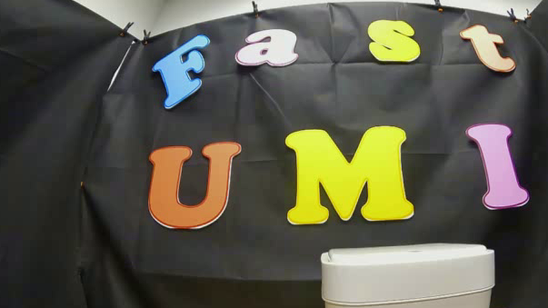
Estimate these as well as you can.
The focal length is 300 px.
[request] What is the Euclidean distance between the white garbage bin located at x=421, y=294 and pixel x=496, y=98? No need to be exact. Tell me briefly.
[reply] I get 86cm.
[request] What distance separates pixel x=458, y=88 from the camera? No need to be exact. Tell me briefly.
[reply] About 78cm.
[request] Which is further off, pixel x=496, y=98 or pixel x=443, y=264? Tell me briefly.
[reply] Pixel x=496, y=98 is more distant.
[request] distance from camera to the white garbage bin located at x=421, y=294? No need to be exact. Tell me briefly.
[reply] Close to 21cm.
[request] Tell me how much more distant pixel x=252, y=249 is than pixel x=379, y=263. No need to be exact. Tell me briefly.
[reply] I'd say 47cm.
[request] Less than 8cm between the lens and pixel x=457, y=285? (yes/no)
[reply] no
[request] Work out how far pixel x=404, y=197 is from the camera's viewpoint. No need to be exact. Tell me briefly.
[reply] Approximately 70cm.
